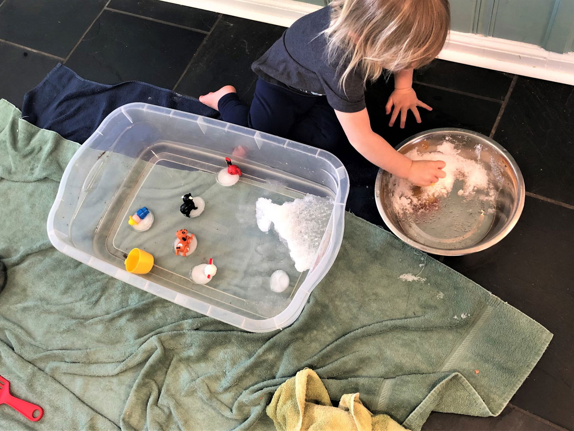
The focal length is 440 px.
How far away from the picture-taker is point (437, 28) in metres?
0.69

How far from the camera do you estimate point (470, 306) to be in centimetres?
95

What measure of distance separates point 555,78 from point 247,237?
2.82ft

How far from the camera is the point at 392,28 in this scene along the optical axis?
2.19 ft

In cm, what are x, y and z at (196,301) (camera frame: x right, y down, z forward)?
(-19, 18, 90)

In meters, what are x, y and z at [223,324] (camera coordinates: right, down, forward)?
(-0.15, 0.25, 1.01)

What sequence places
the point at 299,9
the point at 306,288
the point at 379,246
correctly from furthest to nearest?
the point at 299,9
the point at 379,246
the point at 306,288

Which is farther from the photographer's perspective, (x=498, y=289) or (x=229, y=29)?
(x=229, y=29)

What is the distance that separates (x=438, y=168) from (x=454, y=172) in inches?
3.1

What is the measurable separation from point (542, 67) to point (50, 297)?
1.35m

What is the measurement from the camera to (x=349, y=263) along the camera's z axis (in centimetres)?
104

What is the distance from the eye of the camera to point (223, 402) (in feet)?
3.12

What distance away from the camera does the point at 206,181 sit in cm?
117

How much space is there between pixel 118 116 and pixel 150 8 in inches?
21.8

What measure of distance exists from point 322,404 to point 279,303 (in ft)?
0.79

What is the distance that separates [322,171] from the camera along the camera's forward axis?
3.45ft

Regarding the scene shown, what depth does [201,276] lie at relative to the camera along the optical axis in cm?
108

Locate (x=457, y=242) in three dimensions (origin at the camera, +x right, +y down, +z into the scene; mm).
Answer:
(379, 60, 993)

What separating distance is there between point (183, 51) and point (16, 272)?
2.59 feet

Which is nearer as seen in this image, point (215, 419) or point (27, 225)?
point (215, 419)

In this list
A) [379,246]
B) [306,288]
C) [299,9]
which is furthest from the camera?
[299,9]

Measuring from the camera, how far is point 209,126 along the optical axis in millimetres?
1073

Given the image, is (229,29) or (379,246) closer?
(379,246)
